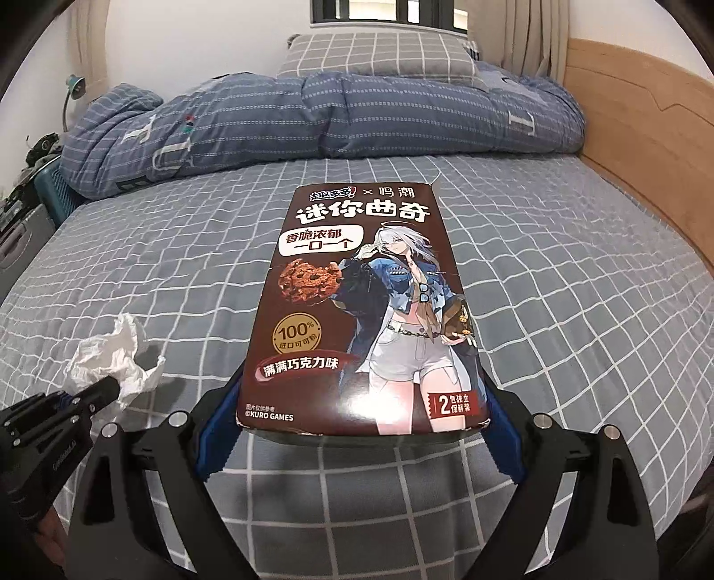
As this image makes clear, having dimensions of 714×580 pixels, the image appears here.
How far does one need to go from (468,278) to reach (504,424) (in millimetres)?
224

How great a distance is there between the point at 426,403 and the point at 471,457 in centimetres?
11.0

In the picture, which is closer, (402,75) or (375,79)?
(375,79)

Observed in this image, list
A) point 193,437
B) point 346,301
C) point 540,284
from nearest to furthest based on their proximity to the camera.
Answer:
point 193,437, point 346,301, point 540,284

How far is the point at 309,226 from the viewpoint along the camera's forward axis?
0.461 ft

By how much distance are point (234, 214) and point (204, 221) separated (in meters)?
0.057

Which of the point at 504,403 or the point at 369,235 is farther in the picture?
the point at 369,235

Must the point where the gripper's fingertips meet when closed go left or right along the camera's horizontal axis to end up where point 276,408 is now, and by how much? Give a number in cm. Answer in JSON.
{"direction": "left", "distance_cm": 3.0}

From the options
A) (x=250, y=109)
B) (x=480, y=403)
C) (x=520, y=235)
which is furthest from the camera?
(x=250, y=109)

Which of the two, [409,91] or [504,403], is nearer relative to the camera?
[504,403]

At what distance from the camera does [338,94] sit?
0.510m

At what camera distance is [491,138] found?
610mm

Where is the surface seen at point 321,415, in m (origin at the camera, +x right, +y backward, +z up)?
(-0.013, -0.082, -0.040)

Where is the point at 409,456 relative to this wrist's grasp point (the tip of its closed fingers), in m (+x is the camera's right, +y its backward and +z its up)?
(0.029, -0.023, -0.070)

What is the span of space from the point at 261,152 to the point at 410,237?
588mm

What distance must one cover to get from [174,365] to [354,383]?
0.649ft

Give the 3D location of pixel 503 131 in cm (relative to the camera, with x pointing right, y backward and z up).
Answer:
(38.9, -59.7, 44.3)

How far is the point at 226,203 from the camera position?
44.6cm

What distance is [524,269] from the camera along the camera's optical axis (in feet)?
0.931

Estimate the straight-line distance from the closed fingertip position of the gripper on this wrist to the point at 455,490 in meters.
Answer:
0.105

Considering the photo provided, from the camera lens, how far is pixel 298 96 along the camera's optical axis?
49.6 centimetres

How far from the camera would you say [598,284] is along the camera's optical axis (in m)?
0.259

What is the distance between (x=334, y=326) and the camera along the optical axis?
0.337 ft

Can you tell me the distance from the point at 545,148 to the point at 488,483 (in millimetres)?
965

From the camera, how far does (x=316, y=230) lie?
13.8cm

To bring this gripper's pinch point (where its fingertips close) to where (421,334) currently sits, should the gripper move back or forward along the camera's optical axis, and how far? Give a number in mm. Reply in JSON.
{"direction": "back", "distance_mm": 30}

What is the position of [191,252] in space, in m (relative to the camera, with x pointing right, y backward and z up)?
(-0.241, -0.328, 0.054)
